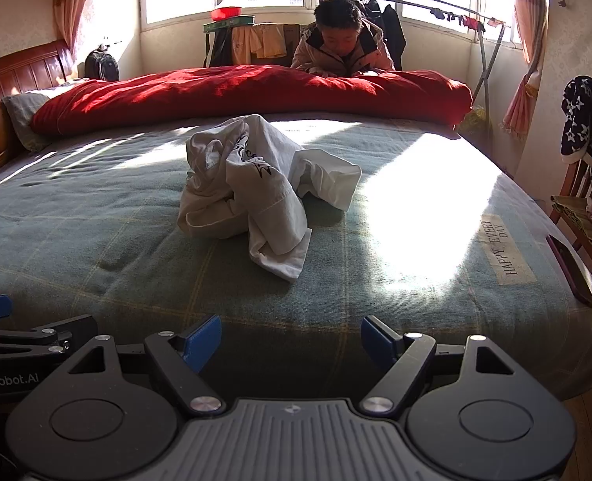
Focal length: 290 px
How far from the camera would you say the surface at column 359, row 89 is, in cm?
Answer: 80.7
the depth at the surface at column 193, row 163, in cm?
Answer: 34.3
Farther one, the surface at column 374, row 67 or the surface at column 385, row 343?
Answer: surface at column 374, row 67
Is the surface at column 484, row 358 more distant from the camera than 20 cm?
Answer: no
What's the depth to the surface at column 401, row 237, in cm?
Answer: 36.6
